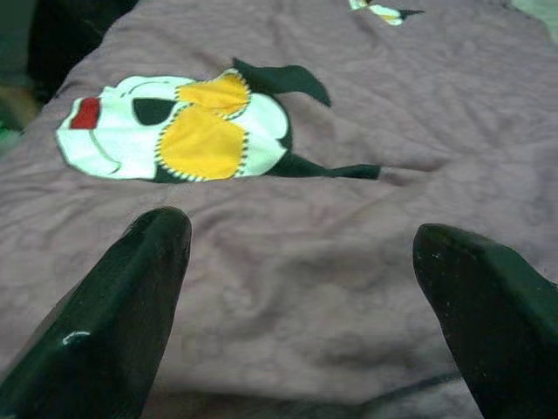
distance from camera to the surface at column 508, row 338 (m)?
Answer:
0.06
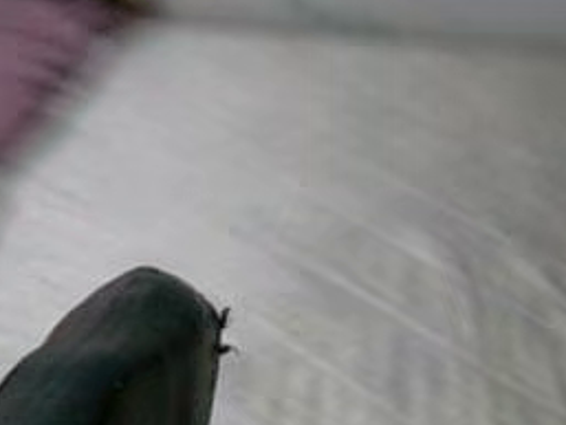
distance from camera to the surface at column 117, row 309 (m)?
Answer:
0.09
